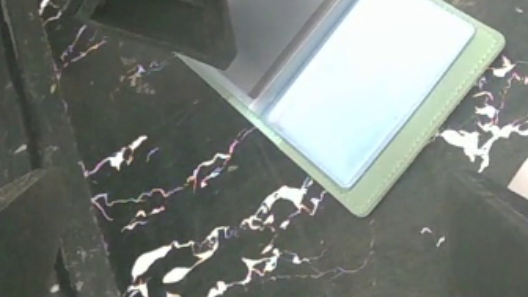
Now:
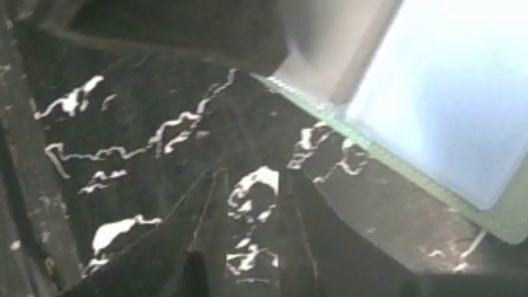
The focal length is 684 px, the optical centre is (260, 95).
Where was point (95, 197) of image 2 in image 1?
[135, 232]
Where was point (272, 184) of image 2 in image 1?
[292, 198]
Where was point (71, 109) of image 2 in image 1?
[118, 164]
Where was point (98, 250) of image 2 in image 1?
[136, 277]
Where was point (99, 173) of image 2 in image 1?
[140, 212]
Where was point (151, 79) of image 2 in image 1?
[189, 132]
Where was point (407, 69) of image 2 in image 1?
[394, 98]
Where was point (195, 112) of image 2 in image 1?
[227, 152]
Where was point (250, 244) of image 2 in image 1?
[273, 248]
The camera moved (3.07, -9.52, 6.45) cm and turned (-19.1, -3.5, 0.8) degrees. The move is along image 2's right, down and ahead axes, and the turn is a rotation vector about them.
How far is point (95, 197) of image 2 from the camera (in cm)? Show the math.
Same point in image 1: (135, 232)
Lens distortion: small
Corrected for the turn = (135, 232) rotated by (19.1, 3.5, -0.8) degrees = (180, 3)
Shift in y = 3 − 197 = -194 px
Pixels from centre = 3 − 95 = -92 px
Depth = (focal length × move down − pixels from centre × move ahead) / shift = (684 × (-9.52) − (-92) × 6.45) / (-194) = (-6511.68 − (-593.4)) / (-194) = -5918.28 / (-194) = 30.5 cm
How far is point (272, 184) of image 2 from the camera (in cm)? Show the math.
Same point in image 1: (292, 198)
Lens distortion: small
Corrected for the turn = (292, 198) rotated by (19.1, 3.5, -0.8) degrees = (335, -33)
Shift in y = -33 − 184 = -217 px
Pixels from centre = -33 − 95 = -128 px
Depth = (focal length × move down − pixels from centre × move ahead) / shift = (684 × (-9.52) − (-128) × 6.45) / (-217) = (-6511.68 − (-825.6)) / (-217) = -5686.08 / (-217) = 26.2 cm
